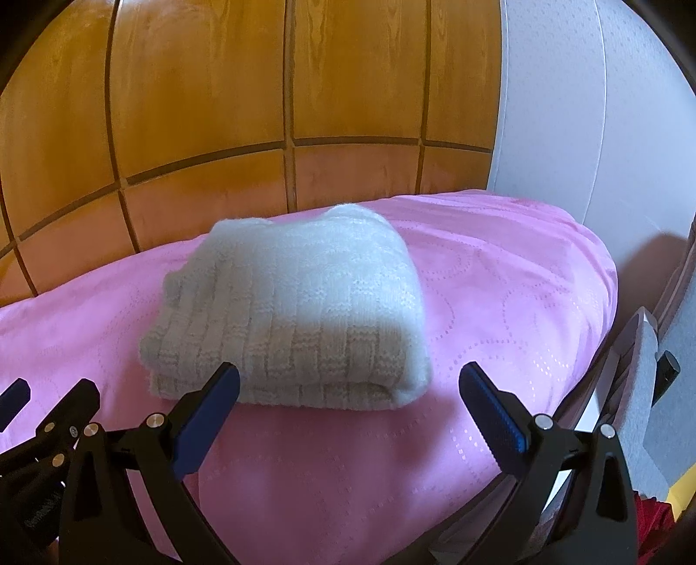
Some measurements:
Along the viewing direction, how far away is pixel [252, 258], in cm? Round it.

20 cm

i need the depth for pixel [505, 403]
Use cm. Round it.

8 cm

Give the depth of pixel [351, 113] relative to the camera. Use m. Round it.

0.44 m

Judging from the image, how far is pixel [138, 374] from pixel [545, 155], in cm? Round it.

103 cm

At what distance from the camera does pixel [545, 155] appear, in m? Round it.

0.58 m

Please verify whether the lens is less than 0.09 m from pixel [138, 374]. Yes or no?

no

